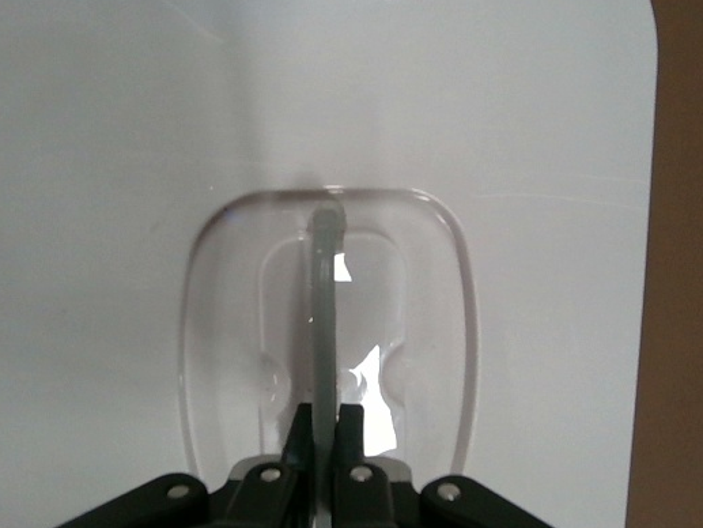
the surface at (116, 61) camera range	14.7 centimetres
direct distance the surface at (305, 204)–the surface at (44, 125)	7.6 centimetres
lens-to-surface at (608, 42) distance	16.9 centimetres
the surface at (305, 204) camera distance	16.3 centimetres
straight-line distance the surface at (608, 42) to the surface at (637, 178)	4.7 centimetres
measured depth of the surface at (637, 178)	17.9 centimetres
